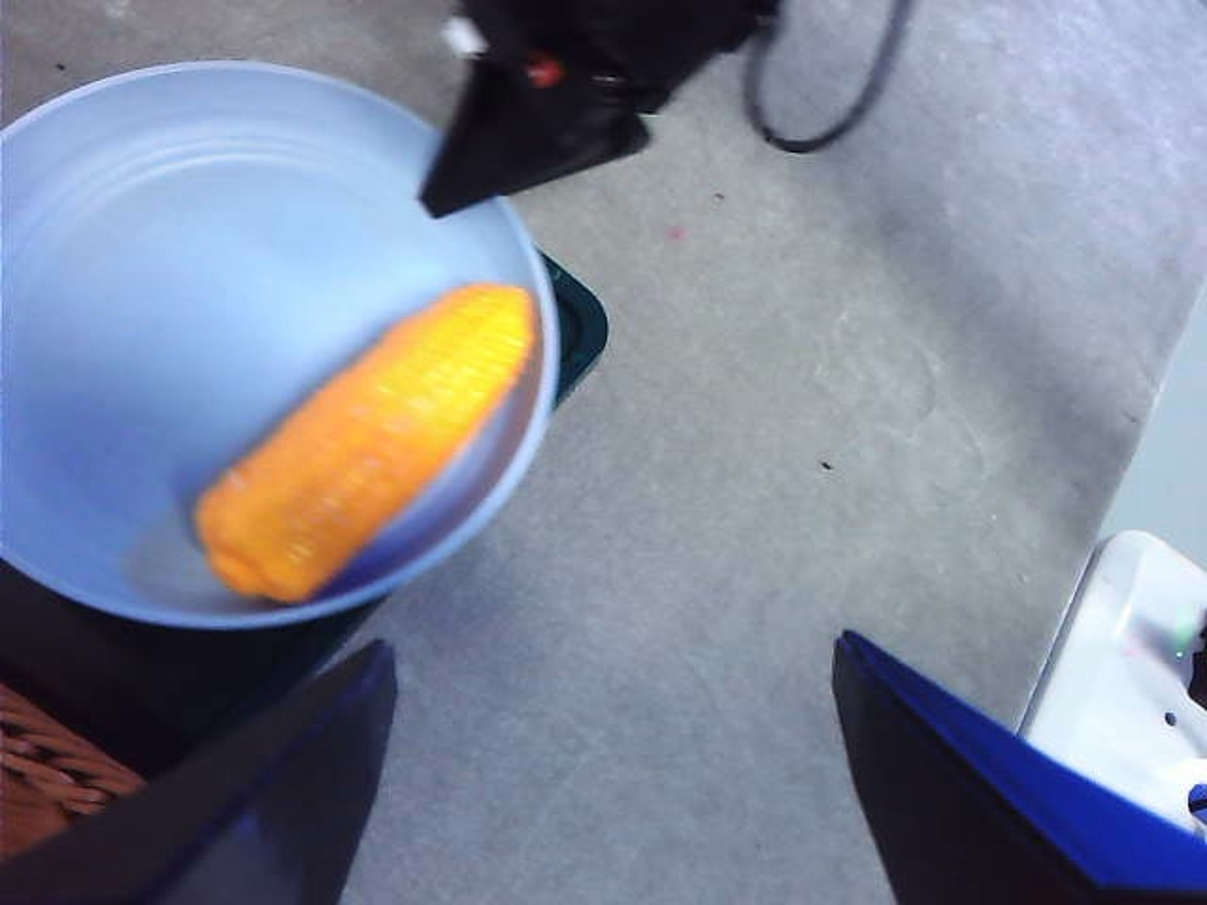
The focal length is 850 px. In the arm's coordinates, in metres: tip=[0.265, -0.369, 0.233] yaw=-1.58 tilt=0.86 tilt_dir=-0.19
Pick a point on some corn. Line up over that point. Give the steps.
Corn: at (349, 460)
Spot straight below the gripper: (496, 807)
Gap right in the picture ≈ -0.060 m
Gap up in the picture ≈ 0.096 m
Picture right, in the arm's axes = (cos(yaw), sin(yaw)) = (cos(-1.58), sin(-1.58)) = (-0.009, -1.000)
Picture up, in the arm's axes = (-sin(yaw), cos(yaw)) = (1.000, -0.009)
Move = gap right × picture right + gap up × picture up = -0.060 × (-0.009, -1.000) + 0.096 × (1.000, -0.009) = (0.097, 0.059) m
Goal = tip + move = (0.265, -0.369) + (0.097, 0.059) = (0.362, -0.310) m
Distance to move = √(0.097² + 0.059²) = 0.114 m
Lined up before the move (within 0.02 m)? 0.114 ≥ 0.02, so no
